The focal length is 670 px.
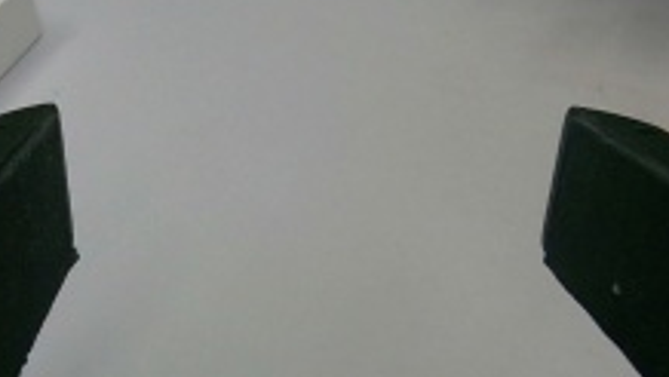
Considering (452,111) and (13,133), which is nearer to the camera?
(13,133)

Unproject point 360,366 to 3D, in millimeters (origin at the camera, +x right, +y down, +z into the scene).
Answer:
(7, 53, 202)

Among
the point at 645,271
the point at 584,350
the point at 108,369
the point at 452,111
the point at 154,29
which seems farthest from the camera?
the point at 154,29

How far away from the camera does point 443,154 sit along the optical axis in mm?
278

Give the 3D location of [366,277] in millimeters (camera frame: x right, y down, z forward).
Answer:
(10, 30, 227)

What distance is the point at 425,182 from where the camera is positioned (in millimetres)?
265

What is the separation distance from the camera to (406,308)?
0.721 feet

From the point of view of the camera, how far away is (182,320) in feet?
0.680

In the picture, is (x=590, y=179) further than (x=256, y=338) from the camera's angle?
No

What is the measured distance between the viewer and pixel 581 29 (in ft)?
1.192

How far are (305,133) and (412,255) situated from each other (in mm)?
75

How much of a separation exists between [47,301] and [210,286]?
0.123 meters

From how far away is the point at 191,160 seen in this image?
0.857 ft

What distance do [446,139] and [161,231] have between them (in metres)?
0.125

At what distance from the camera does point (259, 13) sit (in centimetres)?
34.9

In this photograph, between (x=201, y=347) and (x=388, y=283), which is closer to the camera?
(x=201, y=347)

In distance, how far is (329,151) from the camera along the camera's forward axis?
273 millimetres

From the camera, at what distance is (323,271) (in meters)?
0.228

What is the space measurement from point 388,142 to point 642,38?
0.553ft

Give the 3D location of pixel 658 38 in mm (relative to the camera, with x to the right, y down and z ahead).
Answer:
(166, -78, 362)

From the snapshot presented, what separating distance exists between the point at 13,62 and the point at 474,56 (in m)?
0.220

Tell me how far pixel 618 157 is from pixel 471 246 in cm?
14.9

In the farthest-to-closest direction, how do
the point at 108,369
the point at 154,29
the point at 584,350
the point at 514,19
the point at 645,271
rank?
the point at 514,19 > the point at 154,29 > the point at 584,350 > the point at 108,369 > the point at 645,271
